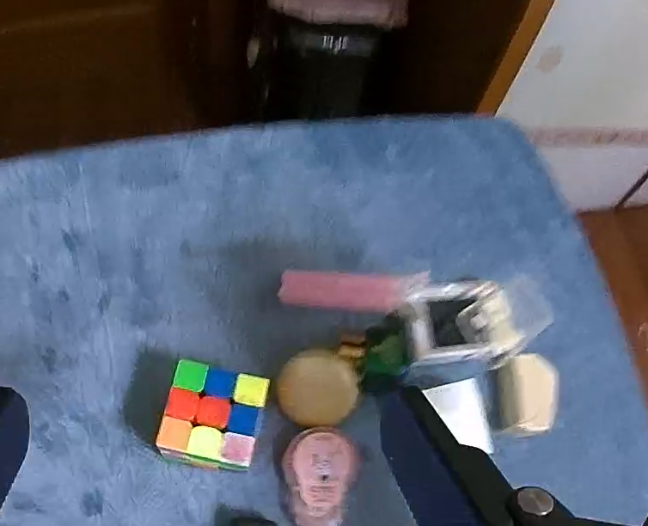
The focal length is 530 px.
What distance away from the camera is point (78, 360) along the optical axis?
32.7 centimetres

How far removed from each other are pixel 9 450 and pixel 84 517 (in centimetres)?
24.2

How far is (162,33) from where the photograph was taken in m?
1.25

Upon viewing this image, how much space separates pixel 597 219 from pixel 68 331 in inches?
58.54

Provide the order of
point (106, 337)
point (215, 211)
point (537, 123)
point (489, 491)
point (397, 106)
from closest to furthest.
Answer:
point (489, 491), point (106, 337), point (215, 211), point (537, 123), point (397, 106)

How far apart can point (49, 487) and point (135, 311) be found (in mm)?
137

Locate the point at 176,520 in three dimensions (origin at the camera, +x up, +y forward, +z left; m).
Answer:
(-0.162, 0.295, 0.085)

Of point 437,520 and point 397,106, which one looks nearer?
point 437,520

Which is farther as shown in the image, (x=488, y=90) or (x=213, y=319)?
(x=488, y=90)

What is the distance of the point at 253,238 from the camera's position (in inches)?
15.70

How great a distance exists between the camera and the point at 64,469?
29.1cm

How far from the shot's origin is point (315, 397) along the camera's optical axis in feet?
1.07

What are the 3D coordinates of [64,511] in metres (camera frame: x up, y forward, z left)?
(-0.161, 0.278, 0.156)

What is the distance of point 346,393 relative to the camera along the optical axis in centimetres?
32.8

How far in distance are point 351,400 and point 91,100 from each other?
49.88 inches

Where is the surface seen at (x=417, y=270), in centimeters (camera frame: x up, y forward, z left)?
(-0.6, 41.6, -7.4)

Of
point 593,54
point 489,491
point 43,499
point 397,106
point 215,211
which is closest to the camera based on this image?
point 489,491

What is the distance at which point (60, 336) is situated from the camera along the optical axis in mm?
331

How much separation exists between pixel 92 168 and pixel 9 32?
1035mm

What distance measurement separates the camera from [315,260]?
1.315 feet

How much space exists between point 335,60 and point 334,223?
66.3 cm

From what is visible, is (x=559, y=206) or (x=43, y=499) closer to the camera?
(x=43, y=499)

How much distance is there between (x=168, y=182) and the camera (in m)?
0.41
